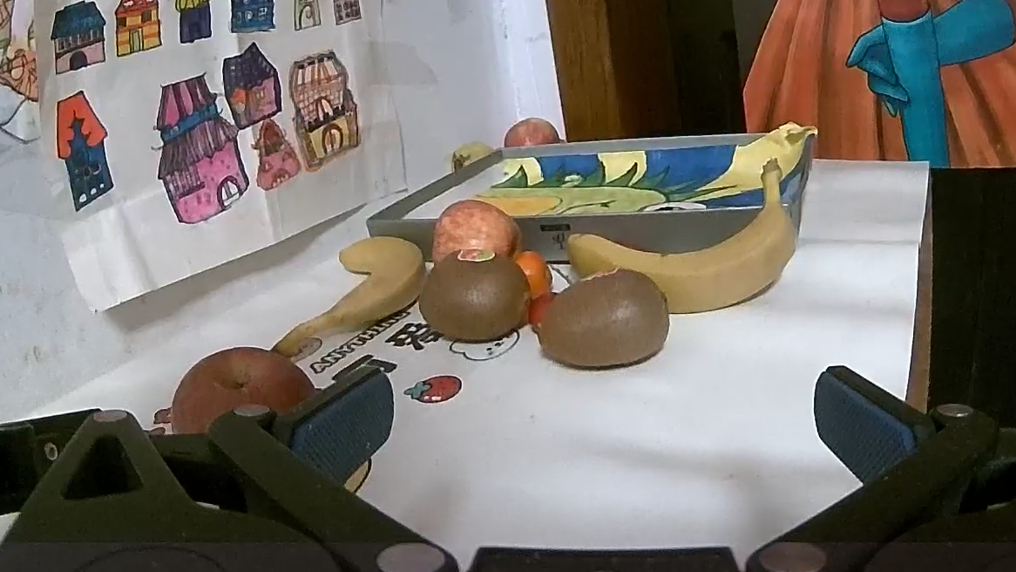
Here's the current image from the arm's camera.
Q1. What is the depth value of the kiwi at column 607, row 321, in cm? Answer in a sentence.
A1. The kiwi at column 607, row 321 sits 32.1 centimeters from the camera.

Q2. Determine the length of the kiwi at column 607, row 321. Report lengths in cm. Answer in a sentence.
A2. In real life, the kiwi at column 607, row 321 is about 6.8 centimeters long.

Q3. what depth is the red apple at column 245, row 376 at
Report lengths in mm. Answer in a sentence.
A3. The camera sees the red apple at column 245, row 376 at a depth of 251 millimeters.

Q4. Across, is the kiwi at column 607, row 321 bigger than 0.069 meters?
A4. no

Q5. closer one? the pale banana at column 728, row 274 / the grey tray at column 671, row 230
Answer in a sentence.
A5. Looking at the pale banana at column 728, row 274 and the grey tray at column 671, row 230, the camera sits closer to the pale banana.

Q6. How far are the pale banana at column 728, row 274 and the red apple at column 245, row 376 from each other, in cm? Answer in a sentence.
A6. The distance of the pale banana at column 728, row 274 from the red apple at column 245, row 376 is about 26.2 centimeters.

